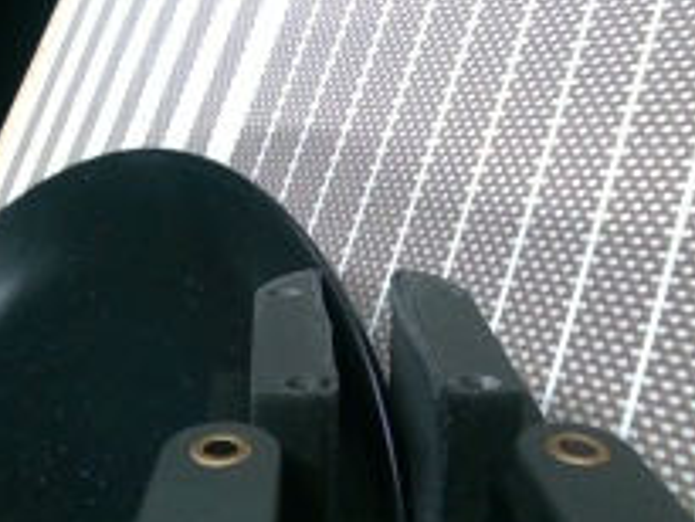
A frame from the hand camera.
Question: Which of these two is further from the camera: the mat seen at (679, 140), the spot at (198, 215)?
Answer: I think the spot at (198, 215).

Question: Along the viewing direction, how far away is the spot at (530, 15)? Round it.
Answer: 15 centimeters.

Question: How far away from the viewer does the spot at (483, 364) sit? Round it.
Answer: I'd say 8 centimeters.

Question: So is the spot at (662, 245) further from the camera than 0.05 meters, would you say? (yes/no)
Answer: yes

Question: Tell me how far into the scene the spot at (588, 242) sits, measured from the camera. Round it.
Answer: That's 12 centimeters.

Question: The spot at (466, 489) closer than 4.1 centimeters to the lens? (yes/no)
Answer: no

